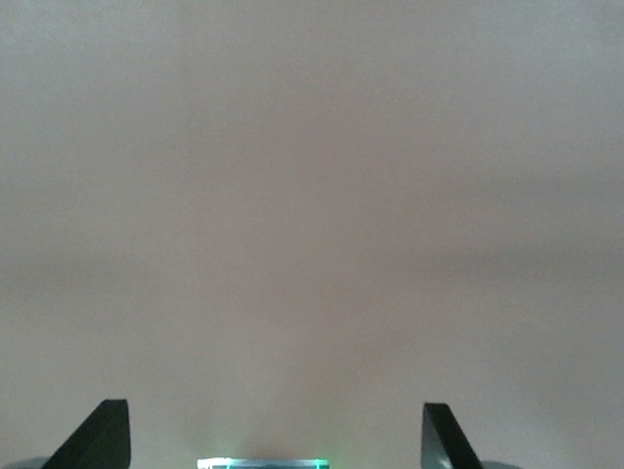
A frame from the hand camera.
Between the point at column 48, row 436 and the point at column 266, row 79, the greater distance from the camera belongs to the point at column 48, row 436.
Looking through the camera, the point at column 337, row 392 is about 707 mm away.
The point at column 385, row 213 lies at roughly 620 mm from the camera.
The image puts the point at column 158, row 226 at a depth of 621 mm.
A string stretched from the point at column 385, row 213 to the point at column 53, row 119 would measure 409 mm.
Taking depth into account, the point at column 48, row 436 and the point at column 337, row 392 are 429 mm apart.
